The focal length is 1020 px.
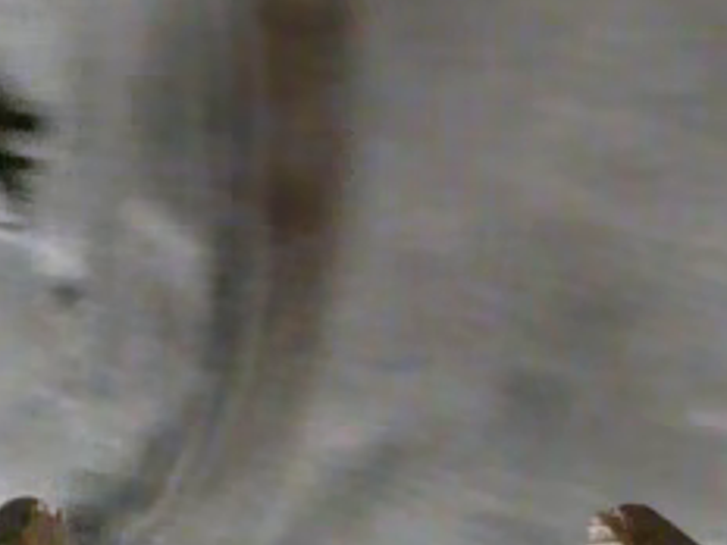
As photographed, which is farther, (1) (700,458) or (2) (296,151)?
(1) (700,458)

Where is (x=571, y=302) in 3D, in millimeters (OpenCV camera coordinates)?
(33, 4, 167)

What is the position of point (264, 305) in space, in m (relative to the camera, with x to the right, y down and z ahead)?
(-0.016, 0.005, 0.168)

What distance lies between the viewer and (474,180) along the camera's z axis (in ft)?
0.515

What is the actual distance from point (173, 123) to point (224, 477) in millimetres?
71

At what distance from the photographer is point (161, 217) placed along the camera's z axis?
0.156 m

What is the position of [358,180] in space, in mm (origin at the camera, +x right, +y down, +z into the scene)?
(-1, -15, 157)

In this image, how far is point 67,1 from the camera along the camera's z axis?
0.469 feet

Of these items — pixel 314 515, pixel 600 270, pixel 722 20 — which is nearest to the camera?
pixel 722 20

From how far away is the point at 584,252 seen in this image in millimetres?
162

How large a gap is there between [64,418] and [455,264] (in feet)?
0.254

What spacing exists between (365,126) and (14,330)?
0.072 meters

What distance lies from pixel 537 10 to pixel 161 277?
7.1cm

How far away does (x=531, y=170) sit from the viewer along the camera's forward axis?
156 mm

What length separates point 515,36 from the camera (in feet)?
0.474

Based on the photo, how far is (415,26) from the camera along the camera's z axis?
144 millimetres

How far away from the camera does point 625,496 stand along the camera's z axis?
182 millimetres

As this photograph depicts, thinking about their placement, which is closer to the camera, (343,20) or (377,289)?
(343,20)

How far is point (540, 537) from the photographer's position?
0.622 ft

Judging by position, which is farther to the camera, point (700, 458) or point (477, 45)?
point (700, 458)

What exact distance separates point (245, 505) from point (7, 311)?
0.187 feet

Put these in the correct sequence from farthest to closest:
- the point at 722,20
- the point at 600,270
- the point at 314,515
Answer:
the point at 314,515, the point at 600,270, the point at 722,20
